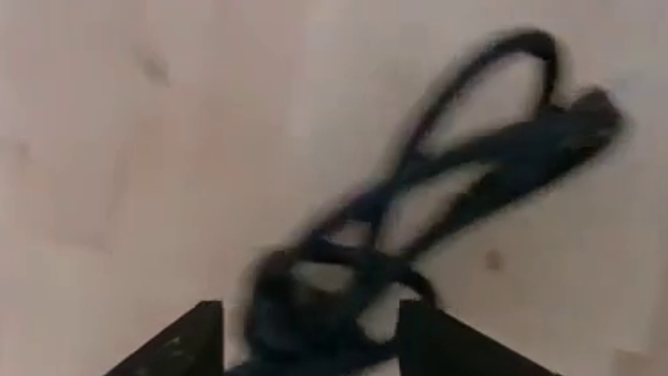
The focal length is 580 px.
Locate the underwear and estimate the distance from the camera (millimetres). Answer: underwear not visible
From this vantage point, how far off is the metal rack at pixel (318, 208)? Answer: not in frame
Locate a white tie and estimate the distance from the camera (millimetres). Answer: white tie not visible
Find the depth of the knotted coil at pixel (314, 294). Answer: roughly 137 millimetres
